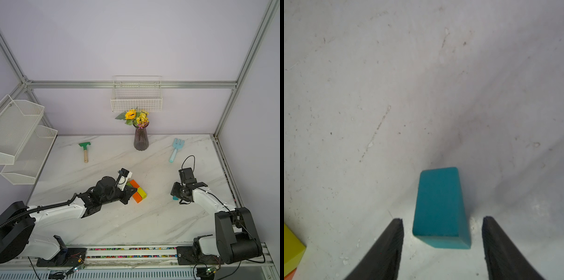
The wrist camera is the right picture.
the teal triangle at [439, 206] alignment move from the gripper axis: left 0.1 in; up 0.2 in
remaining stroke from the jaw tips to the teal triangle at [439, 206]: 0.4 in
